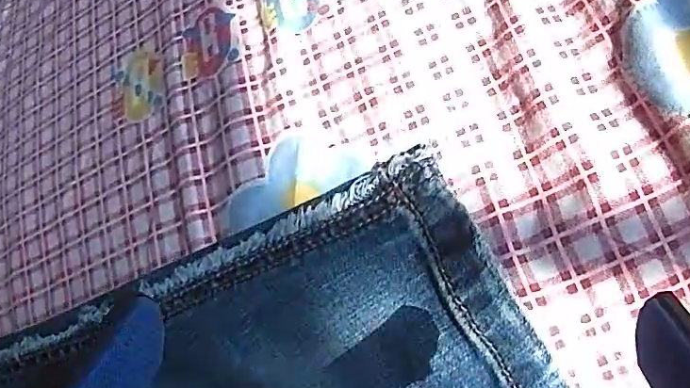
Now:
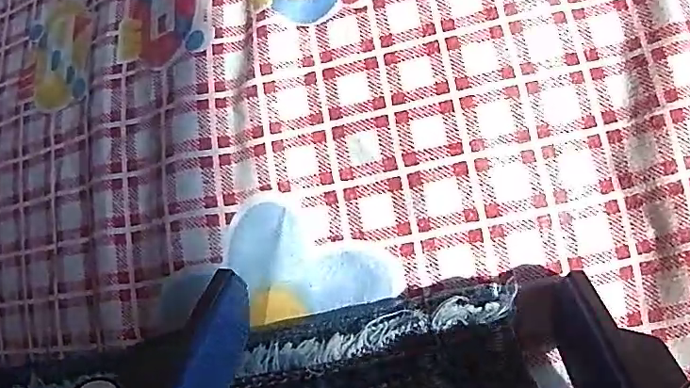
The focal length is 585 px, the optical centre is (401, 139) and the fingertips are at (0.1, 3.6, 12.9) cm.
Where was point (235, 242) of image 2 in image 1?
[272, 163]
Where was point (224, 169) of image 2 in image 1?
[261, 123]
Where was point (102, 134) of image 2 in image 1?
[179, 123]
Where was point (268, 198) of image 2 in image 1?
[289, 133]
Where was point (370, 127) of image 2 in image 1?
[344, 80]
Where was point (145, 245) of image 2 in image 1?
[215, 181]
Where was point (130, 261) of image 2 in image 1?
[206, 194]
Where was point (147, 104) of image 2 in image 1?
[207, 99]
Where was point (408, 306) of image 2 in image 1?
[376, 171]
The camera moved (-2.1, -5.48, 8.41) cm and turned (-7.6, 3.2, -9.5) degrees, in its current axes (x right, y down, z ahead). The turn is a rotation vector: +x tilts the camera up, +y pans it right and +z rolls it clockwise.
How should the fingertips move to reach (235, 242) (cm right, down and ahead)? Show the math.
Match in image 1: (272, 163)
Lens distortion: small
With the camera's turn undone = (272, 163) rotated by (7.6, -3.2, 9.5) degrees = (241, 60)
Shift in y = 60 - 242 = -182 px
Pixels from centre = 60 - 139 = -79 px
Depth = (focal length * move down - pixels from centre * move ahead) / shift = (585 * (-5.48) - (-79) * 8.41) / (-182) = (-3205.8 - (-664.39)) / (-182) = -2541.41 / (-182) = 14.0 cm
Right of the camera: about -4.1 cm
Down from the camera: about 2.6 cm
Offset = (right, down, depth) - fingertips = (-4.1, 2.6, 14.0) - (0.1, 3.6, 12.9) = (-4.2, -1.0, 1.1) cm
Between the fingers? maybe
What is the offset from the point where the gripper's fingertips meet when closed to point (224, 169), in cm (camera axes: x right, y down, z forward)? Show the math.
Match in image 1: (261, 123)
Lens distortion: small
With the camera's turn undone = (261, 123) rotated by (7.6, -3.2, 9.5) degrees = (235, 18)
Shift in y = 18 - 169 = -151 px
Pixels from centre = 18 - 139 = -121 px
Depth = (focal length * move down - pixels from centre * move ahead) / shift = (585 * (-5.48) - (-121) * 8.41) / (-151) = (-3205.8 - (-1017.61)) / (-151) = -2188.19 / (-151) = 14.5 cm
Right of the camera = (x - centre x) * depth / focal length = (224 - 401) * 14.5 / 585 = -4.4 cm
Down from the camera = (y - centre y) * depth / focal length = (169 - 139) * 14.5 / 585 = 0.7 cm
Offset = (right, down, depth) - fingertips = (-4.4, 0.7, 14.5) - (0.1, 3.6, 12.9) = (-4.5, -2.9, 1.6) cm
Between the fingers? no
